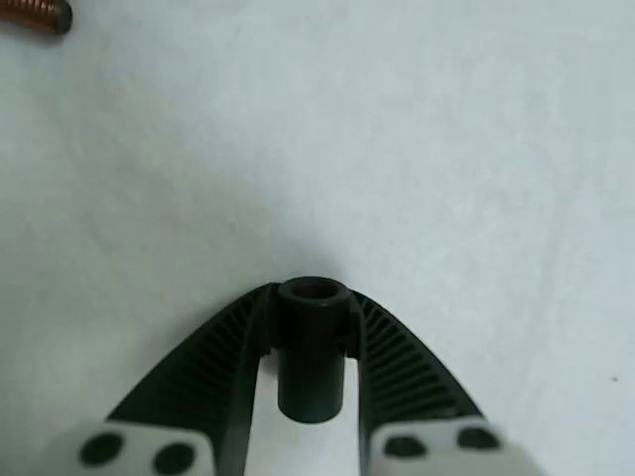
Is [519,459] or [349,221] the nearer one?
[519,459]

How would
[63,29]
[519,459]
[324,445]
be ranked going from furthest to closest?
[324,445] → [63,29] → [519,459]

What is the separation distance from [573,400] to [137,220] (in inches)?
5.88

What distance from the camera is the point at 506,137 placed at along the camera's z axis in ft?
0.44

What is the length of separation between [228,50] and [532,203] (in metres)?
0.10

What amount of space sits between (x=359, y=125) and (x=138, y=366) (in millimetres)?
98

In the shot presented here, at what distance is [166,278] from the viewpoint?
0.433 feet

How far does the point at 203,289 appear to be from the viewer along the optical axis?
133mm

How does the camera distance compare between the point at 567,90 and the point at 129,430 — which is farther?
the point at 567,90

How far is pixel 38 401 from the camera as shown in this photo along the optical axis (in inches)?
5.25

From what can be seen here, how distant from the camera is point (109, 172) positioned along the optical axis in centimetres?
12.9

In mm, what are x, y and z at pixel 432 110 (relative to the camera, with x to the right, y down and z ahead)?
(31, -38, 132)

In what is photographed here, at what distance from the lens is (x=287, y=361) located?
0.411 feet

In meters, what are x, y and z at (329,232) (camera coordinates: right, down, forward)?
(0.001, -0.002, 0.134)

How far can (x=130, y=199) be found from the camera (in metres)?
0.13

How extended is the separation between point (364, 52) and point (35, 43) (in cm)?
9.1

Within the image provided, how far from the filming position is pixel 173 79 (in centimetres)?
12.7

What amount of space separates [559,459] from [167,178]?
157mm

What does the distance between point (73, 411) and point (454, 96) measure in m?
0.15

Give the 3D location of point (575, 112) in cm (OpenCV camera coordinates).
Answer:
(7.6, -3.8, 13.6)

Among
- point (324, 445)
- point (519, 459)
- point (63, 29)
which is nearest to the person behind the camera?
point (519, 459)

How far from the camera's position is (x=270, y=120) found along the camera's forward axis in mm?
127
